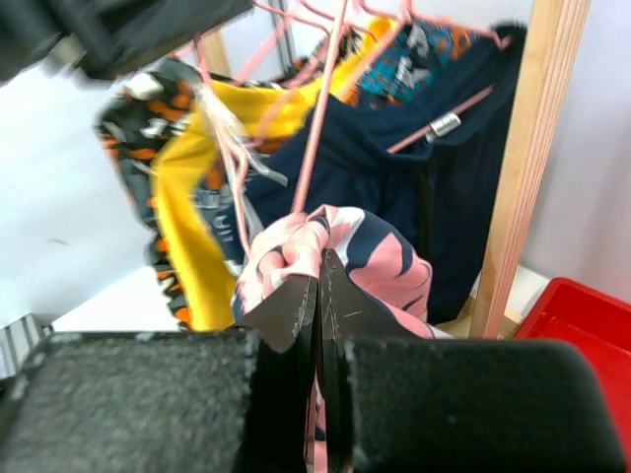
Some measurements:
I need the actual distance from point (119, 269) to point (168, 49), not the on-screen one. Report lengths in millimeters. about 737 millimeters
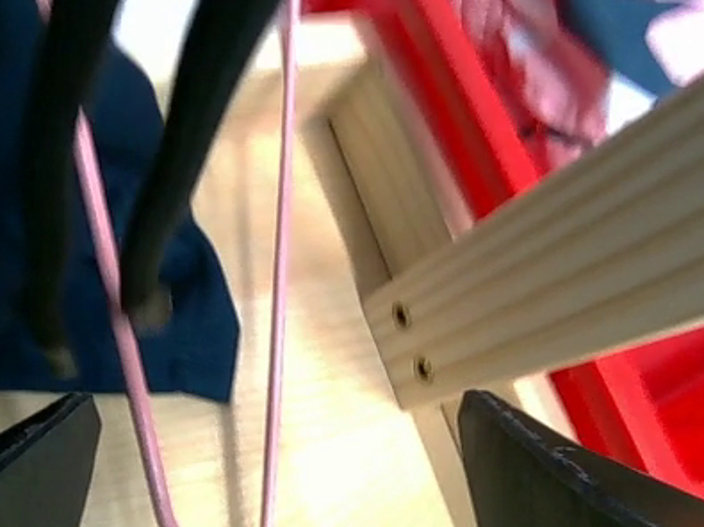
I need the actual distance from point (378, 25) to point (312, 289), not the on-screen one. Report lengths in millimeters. about 100 millimeters
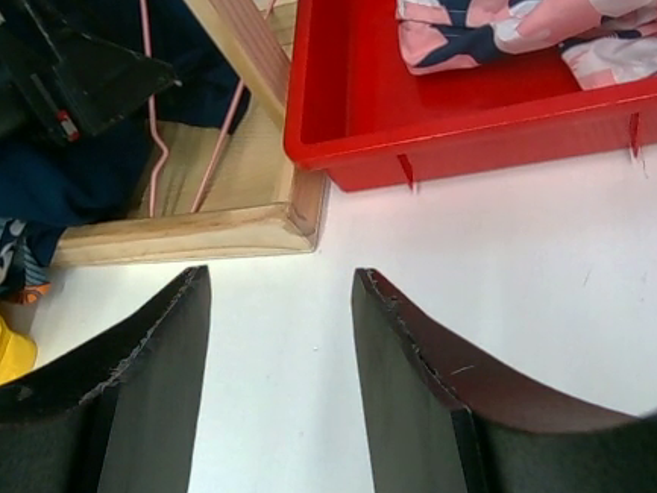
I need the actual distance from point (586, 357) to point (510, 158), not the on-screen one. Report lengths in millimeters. about 137 millimeters
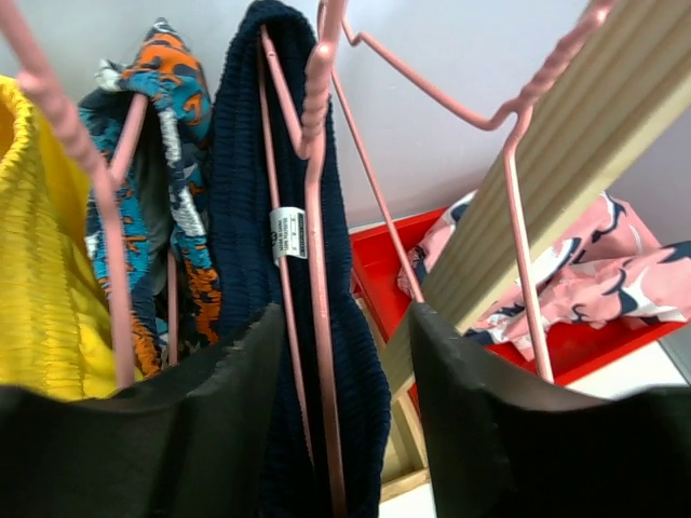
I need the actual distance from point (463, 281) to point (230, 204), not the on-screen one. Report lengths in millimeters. about 151 millimeters
